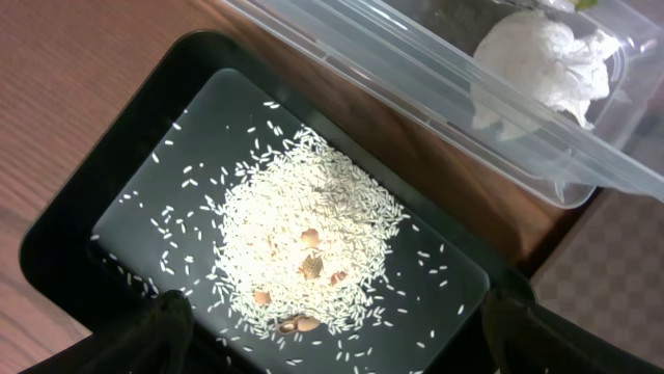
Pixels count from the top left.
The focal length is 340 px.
1. Forward gap along the gripper's pointing direction between gripper tips and the black tray at <60, 271>?
98 millimetres
2. The black tray at <60, 271> sits on which side of the fingers, left or right?
left
